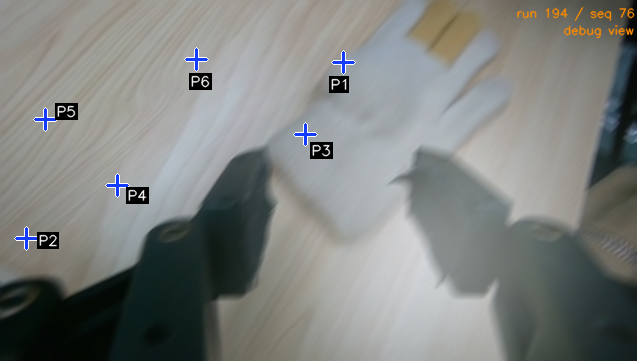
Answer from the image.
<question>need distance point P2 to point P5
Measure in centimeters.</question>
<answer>7.1 cm.</answer>
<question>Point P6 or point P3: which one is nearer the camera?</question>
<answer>Point P3.</answer>
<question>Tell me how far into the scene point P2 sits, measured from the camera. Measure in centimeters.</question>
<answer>16.7 cm.</answer>
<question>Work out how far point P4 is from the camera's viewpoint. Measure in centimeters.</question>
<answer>18.2 cm.</answer>
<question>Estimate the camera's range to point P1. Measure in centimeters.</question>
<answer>19.2 cm.</answer>
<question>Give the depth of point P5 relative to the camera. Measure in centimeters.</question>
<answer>19.1 cm.</answer>
